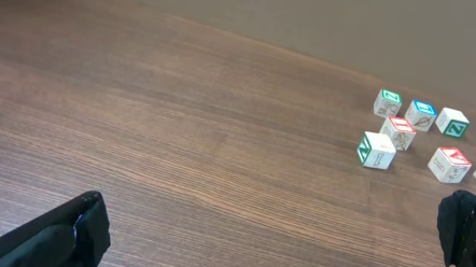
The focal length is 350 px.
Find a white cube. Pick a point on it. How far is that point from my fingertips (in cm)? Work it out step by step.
Where the fingertips would meet: pixel (276, 209), depth: about 9.5 cm
White cube: pixel (449, 165), depth: about 40.6 cm
Ahead = object depth - fingertip depth = 40.6 - 9.5 = 31.1 cm
Right of the fingertips: about 19.8 cm
Down from the fingertips: about 5.9 cm
Total distance = sqrt(ahead^2 + right^2 + down^2) = sqrt(31.1^2 + 19.8^2 + 5.9^2) = 37.3 cm
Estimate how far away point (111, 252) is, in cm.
24.1
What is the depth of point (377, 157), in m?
0.393
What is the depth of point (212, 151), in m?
0.354
